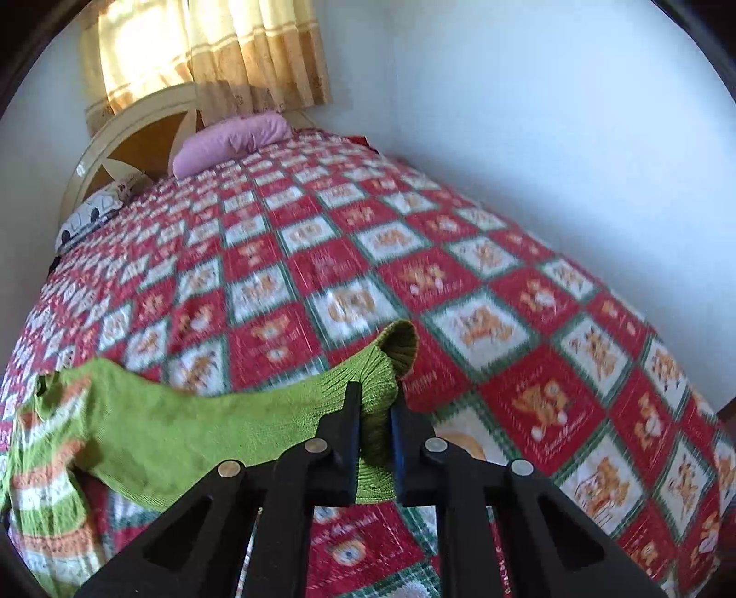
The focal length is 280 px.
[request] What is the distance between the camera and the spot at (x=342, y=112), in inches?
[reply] 56.9
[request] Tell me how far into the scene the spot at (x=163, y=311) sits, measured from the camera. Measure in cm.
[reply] 34.4
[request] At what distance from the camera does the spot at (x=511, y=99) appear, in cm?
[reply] 78.1
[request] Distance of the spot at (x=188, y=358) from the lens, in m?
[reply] 0.276
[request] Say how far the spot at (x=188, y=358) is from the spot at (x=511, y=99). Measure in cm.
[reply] 131.1
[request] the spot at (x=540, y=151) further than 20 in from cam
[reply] yes
